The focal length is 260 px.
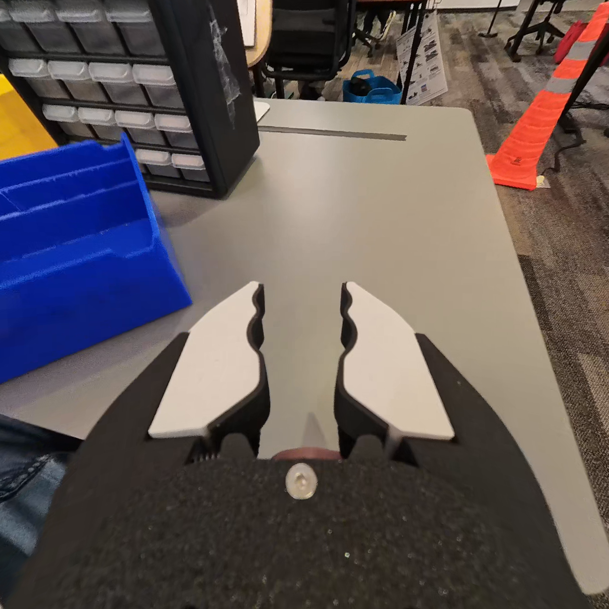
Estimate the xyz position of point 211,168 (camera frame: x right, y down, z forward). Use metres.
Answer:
(-0.128, -0.186, 0.350)

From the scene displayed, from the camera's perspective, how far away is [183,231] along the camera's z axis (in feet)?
1.160

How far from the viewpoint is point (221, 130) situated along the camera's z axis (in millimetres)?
344

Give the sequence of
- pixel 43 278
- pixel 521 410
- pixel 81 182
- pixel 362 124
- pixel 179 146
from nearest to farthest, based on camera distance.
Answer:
1. pixel 43 278
2. pixel 521 410
3. pixel 81 182
4. pixel 179 146
5. pixel 362 124

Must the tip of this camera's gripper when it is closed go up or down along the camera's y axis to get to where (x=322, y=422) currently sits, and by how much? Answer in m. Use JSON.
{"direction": "down", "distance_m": 0.107}

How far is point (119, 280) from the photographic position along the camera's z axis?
20.7 cm

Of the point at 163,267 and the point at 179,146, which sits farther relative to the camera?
the point at 179,146

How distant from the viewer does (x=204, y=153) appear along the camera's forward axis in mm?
333

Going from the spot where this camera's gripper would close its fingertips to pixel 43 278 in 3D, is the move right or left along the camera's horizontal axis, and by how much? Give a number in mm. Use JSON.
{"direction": "left", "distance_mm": 179}

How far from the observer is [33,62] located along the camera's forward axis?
0.307 metres

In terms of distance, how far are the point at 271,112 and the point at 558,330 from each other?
49.63 inches

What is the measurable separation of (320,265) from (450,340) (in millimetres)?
160

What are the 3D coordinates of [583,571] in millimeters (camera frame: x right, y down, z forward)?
(170, 163, 156)

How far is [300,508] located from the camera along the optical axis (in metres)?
0.046

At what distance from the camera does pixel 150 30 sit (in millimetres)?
255

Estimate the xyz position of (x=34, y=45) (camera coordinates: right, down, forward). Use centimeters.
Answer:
(-31.0, -29.8, 29.3)

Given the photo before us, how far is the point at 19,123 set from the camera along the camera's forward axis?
41.2 cm

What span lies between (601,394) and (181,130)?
4.496ft

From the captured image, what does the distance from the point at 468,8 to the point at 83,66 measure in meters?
7.020

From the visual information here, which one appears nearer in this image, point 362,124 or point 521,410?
point 521,410

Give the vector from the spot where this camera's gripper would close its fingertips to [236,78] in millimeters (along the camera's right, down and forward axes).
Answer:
(-93, -302, 209)

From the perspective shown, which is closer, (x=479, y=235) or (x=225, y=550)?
(x=225, y=550)

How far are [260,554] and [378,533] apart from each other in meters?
0.020

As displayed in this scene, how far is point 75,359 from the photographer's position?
0.248 meters

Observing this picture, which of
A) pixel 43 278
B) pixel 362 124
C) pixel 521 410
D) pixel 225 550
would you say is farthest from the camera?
pixel 362 124

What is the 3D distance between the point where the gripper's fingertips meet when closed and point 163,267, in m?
0.145

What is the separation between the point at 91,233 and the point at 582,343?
4.879 ft
